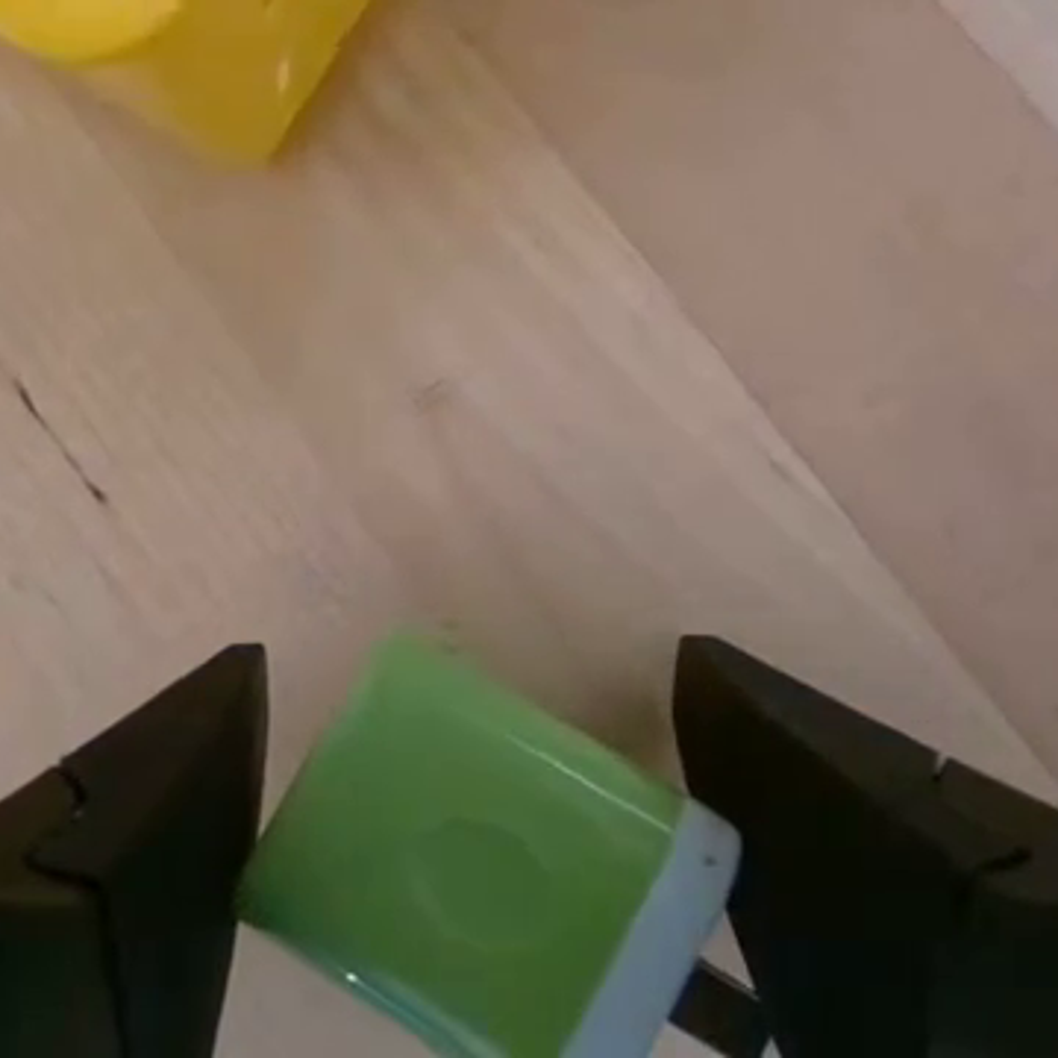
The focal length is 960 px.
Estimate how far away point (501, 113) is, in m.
0.120
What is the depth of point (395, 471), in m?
0.119
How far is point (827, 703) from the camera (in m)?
0.087
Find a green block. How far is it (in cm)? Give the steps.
Pixel: (483, 871)
Endpoints: (304, 771), (678, 992)
Size in the image = sqrt((678 - 304)^2 + (992 - 771)^2) = 434 px
Real size: about 3.6 cm
Distance = focal length * real size / size in the image = 960 * 3.6 / 434 = 8.0 cm
